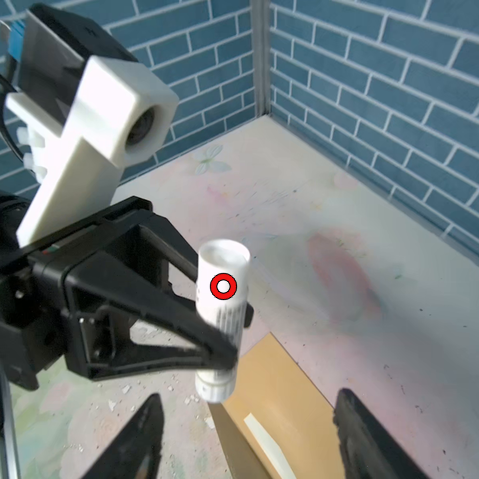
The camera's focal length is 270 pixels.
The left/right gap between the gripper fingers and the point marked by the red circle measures 0.8 cm left.
